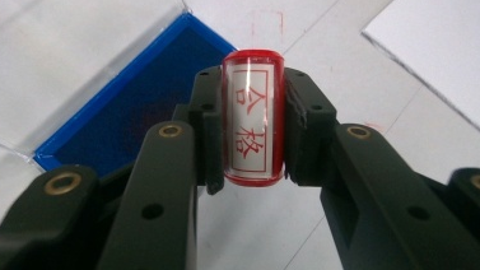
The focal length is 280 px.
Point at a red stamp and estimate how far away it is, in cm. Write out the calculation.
Location: (252, 122)
Opposite edges: (252, 50), (252, 186)
Size in pixels = 186 - 50 = 136 px
Physical size ~ 4.8 cm
Distance from the camera = focal length * physical size / size in pixels = 280 * 4.8 / 136 = 9.9 cm
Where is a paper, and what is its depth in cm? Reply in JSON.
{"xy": [443, 41], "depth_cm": 21.7}
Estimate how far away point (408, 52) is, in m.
0.211
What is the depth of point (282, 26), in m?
0.212
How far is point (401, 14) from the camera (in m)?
0.221
